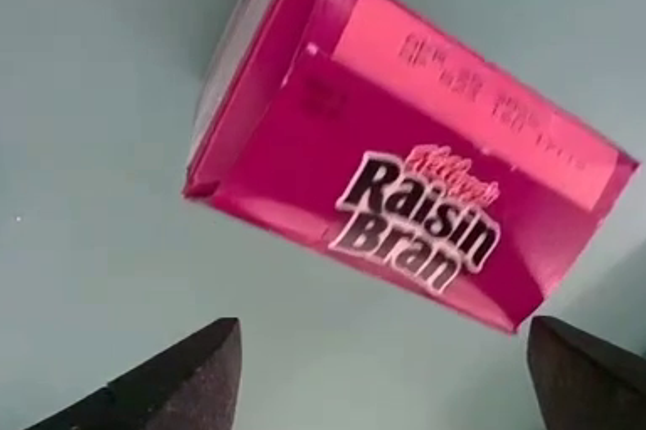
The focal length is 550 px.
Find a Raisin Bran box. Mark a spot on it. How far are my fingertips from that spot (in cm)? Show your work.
Where the fingertips would meet: at (401, 345), depth ≈ 10.9 cm
Raisin Bran box: at (381, 150), depth ≈ 8.1 cm
Ahead = object depth − fingertip depth = 8.1 − 10.9 = -2.8 cm
Right of the fingertips ≈ -0.6 cm
Down from the fingertips ≈ -3.4 cm
Straight-line distance = √(ahead² + right² + down²) = √((-2.8)² + (-0.6)² + (-3.4)²) = 4.4 cm
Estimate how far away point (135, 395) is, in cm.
7.2
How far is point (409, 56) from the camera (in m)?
0.079
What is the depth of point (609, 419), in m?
0.082
